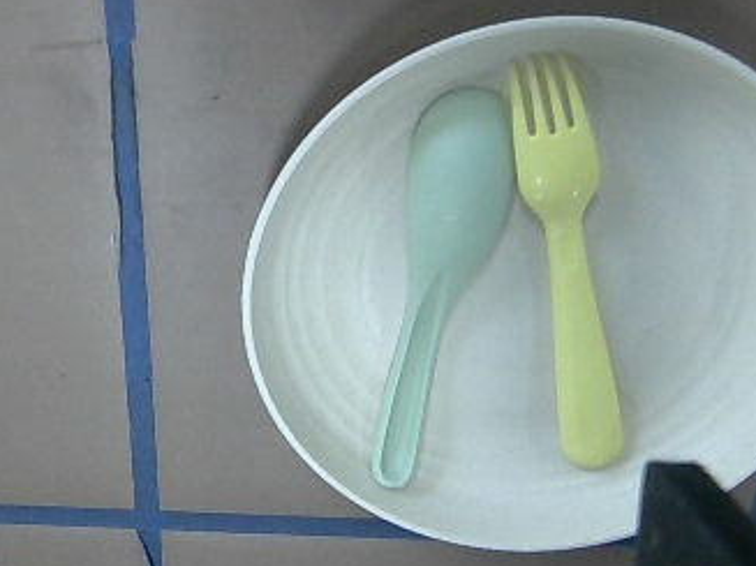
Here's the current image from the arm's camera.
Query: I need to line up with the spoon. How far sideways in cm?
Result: right: 5.2 centimetres
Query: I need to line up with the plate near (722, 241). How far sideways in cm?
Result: right: 13.7 centimetres
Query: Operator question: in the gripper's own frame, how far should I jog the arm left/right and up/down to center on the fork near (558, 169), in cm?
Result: right: 8.1 centimetres, up: 2.0 centimetres
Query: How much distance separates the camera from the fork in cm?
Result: 32.4 centimetres
